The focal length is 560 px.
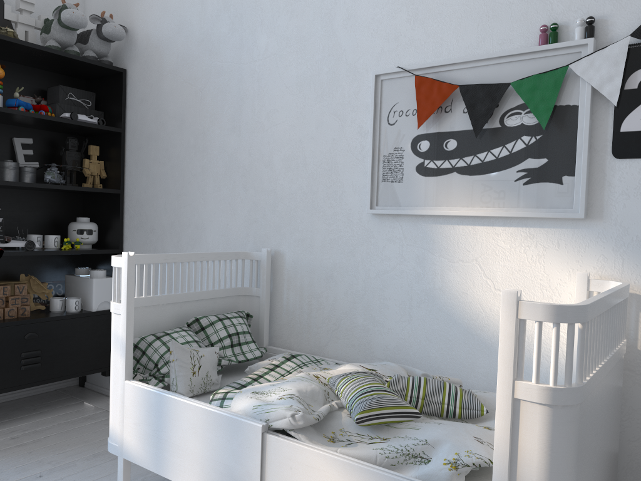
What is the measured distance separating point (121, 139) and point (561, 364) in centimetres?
225

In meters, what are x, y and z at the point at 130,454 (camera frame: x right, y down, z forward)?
(-0.57, 0.63, 1.68)

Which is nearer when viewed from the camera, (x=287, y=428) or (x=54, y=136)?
(x=287, y=428)

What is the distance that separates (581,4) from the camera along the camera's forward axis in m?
1.56

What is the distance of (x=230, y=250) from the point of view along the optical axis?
2.38 m

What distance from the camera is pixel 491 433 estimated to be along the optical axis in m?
1.24

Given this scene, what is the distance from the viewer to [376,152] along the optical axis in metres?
1.92

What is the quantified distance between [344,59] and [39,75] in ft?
5.51

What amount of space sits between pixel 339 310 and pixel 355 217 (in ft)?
1.14

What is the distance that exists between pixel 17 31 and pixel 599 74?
2499mm

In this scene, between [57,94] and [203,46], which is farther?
[57,94]

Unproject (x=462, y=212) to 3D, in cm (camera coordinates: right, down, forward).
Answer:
(45, -10, 174)

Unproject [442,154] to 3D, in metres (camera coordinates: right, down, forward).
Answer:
(0.39, -0.29, 1.78)

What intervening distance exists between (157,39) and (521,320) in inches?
90.6

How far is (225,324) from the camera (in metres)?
2.00

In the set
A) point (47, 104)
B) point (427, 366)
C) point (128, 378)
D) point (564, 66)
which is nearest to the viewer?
point (564, 66)

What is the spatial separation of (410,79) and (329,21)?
0.44 meters

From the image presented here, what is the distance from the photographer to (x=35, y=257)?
9.20 feet

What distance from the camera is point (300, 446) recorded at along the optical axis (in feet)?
4.27

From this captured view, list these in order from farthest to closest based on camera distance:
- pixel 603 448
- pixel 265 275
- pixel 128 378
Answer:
pixel 265 275 > pixel 128 378 > pixel 603 448

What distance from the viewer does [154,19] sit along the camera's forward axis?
266 centimetres

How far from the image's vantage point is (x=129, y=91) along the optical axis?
110 inches

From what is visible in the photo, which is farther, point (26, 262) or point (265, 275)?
point (26, 262)
